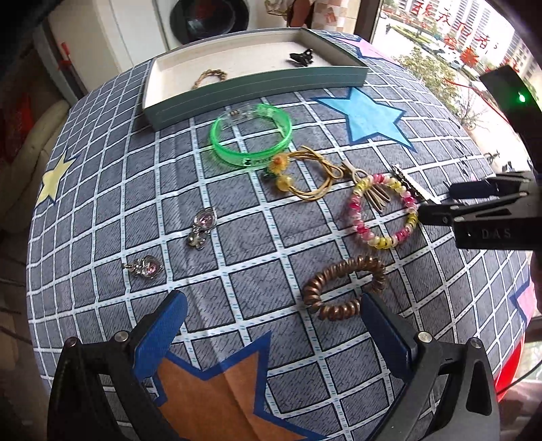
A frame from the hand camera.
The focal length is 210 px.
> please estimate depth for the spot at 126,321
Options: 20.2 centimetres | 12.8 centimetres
12.8 centimetres
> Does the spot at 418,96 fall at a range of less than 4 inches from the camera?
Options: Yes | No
No
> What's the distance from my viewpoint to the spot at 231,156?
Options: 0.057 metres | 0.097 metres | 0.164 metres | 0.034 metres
0.164 metres
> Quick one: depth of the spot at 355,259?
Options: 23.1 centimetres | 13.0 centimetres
13.0 centimetres
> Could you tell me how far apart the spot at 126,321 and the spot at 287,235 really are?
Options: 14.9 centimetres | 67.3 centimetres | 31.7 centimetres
14.9 centimetres
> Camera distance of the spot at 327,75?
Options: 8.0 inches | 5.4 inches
8.0 inches
